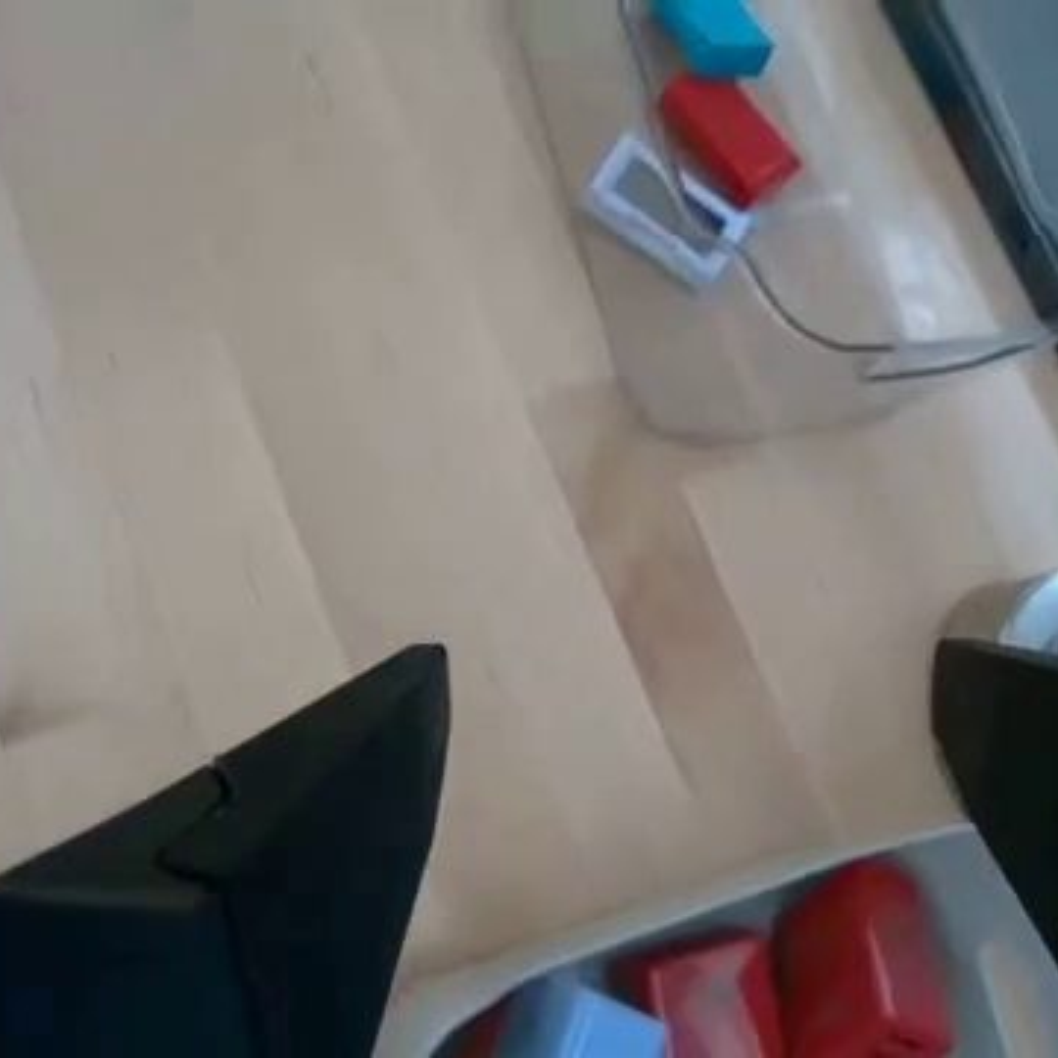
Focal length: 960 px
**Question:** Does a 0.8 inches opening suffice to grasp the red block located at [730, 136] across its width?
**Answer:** nope

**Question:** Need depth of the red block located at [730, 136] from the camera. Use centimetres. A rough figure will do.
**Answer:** 41

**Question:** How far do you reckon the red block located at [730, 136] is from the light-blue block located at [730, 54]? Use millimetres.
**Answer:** 34

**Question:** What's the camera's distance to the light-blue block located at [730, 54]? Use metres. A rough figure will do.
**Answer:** 0.40

